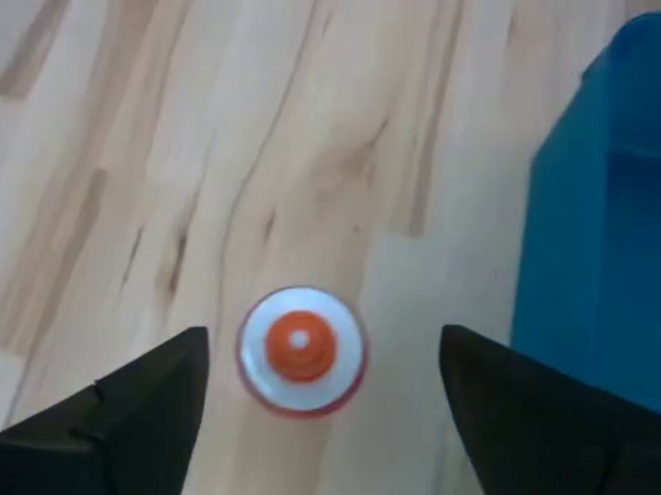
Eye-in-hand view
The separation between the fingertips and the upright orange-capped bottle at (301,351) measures 14 mm.
